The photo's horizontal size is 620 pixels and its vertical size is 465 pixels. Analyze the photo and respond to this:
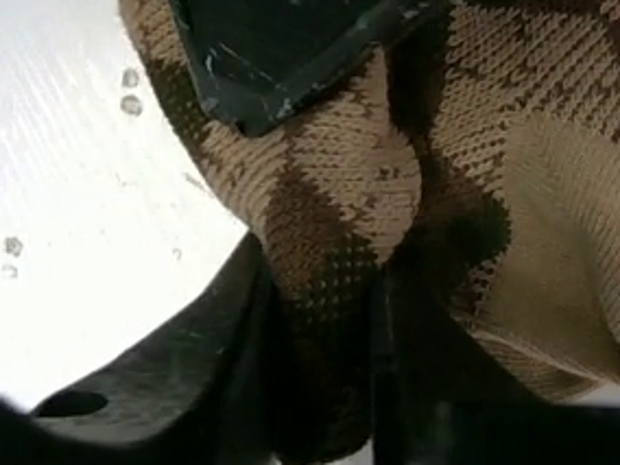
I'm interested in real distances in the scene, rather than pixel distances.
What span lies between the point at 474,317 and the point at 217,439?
7.3 cm

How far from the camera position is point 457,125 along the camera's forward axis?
0.133 meters

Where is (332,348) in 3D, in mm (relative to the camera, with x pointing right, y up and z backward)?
(3, -16, -120)

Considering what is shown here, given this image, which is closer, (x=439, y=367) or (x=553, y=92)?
(x=439, y=367)

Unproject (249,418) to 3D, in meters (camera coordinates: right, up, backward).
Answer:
(-0.006, -0.019, -0.093)

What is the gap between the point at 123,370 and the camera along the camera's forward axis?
0.292ft

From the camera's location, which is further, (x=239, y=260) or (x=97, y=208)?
(x=97, y=208)

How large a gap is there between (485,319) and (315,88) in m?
0.050

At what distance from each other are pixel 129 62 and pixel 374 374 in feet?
0.329

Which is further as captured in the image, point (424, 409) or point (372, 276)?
point (372, 276)

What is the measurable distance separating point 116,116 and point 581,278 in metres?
0.092

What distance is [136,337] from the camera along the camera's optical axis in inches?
6.82

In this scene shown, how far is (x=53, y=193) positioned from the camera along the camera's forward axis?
0.174 meters

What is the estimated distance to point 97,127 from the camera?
0.170 metres

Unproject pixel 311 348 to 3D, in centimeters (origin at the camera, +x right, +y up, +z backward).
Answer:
(0.0, -1.6, -12.0)

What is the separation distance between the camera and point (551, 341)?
0.136 meters

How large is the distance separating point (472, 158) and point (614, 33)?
0.030 meters

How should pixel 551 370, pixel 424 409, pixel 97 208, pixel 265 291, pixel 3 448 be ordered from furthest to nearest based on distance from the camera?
1. pixel 97 208
2. pixel 551 370
3. pixel 265 291
4. pixel 424 409
5. pixel 3 448

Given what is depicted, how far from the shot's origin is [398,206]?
122mm

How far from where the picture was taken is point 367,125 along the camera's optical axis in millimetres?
122

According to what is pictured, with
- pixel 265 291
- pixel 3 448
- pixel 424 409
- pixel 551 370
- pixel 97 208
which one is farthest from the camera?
pixel 97 208

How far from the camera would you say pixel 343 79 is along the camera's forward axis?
0.120 m
